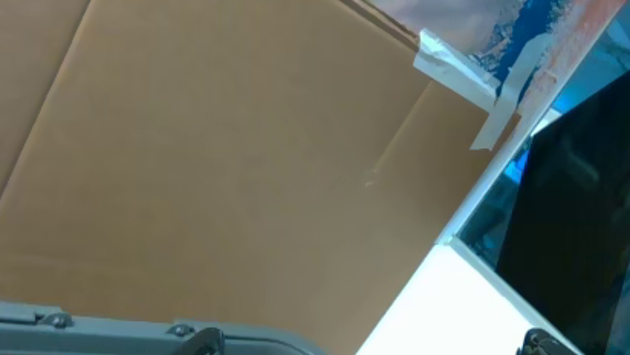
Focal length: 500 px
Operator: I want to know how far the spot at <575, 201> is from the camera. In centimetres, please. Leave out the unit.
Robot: 71.3
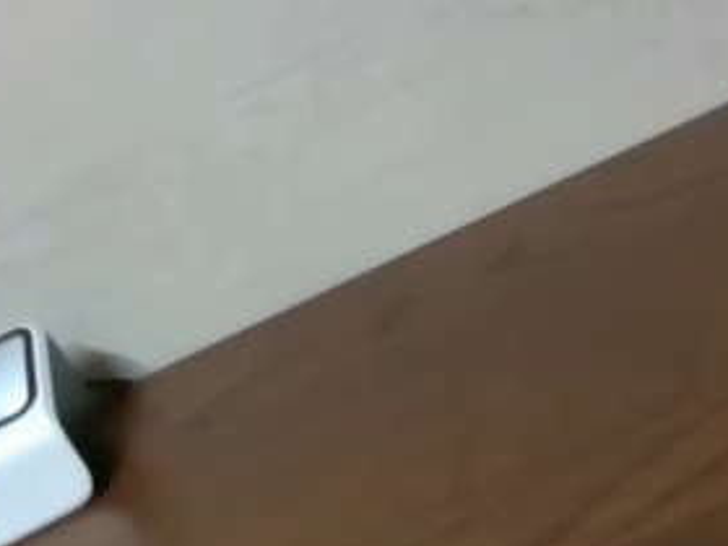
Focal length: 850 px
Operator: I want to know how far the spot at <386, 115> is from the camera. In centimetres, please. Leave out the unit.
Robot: 57.8
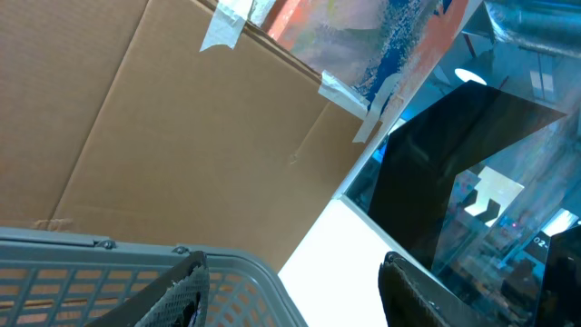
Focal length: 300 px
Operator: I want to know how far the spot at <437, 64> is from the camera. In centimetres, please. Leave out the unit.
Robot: 78.0
